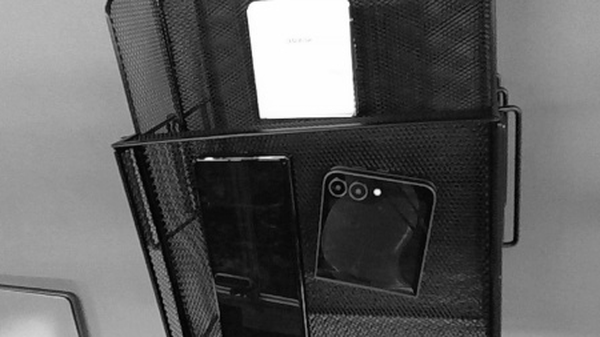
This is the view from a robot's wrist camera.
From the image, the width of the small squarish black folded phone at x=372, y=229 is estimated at 69 mm.
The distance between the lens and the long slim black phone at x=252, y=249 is 366 mm.
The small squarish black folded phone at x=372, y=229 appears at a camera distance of 334 mm.
